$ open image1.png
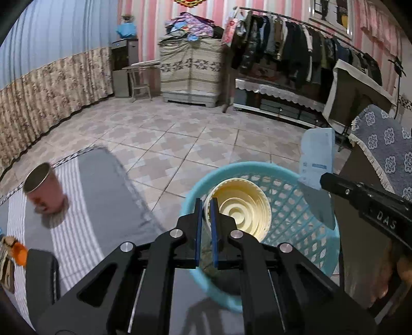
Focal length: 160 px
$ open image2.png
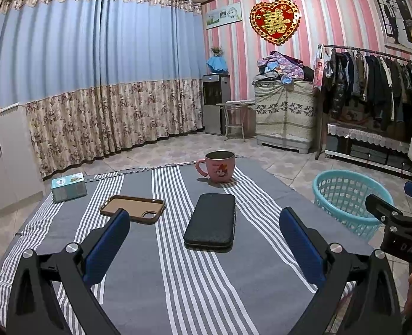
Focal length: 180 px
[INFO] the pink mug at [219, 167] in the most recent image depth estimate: 464 mm
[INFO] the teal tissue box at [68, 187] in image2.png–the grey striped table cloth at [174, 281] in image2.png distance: 388 mm
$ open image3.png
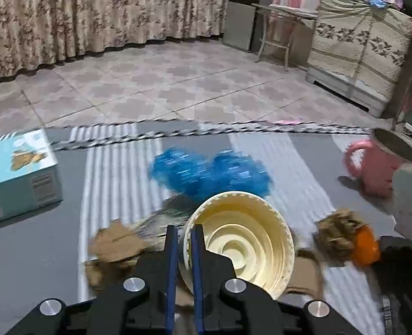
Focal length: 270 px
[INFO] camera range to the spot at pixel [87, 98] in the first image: 1888 mm
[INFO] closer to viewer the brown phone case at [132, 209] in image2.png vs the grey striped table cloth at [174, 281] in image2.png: The grey striped table cloth
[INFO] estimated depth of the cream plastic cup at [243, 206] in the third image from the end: 130 mm
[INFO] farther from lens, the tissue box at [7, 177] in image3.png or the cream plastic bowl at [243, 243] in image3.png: The tissue box
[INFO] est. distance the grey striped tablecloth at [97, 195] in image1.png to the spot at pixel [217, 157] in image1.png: 944 mm
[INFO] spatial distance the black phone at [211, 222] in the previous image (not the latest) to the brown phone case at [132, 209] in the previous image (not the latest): 186 mm
